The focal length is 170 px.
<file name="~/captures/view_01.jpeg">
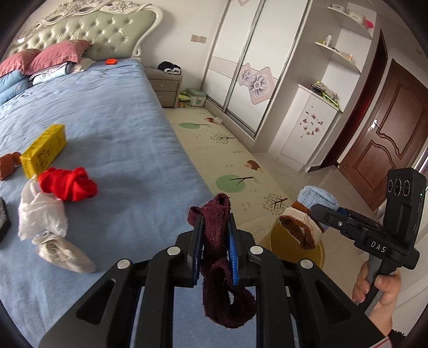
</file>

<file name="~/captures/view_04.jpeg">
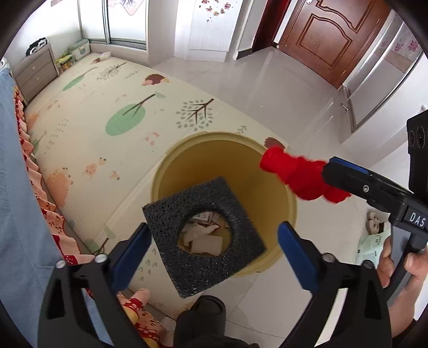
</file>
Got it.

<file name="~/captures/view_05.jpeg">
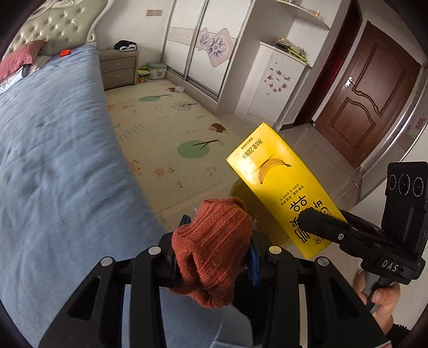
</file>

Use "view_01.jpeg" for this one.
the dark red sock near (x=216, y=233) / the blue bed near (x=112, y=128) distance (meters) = 0.35
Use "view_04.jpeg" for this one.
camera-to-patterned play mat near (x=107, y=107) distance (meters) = 0.65
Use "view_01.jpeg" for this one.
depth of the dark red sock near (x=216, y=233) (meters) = 0.10
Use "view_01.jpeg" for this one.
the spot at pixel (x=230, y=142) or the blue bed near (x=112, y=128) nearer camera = blue bed near (x=112, y=128)
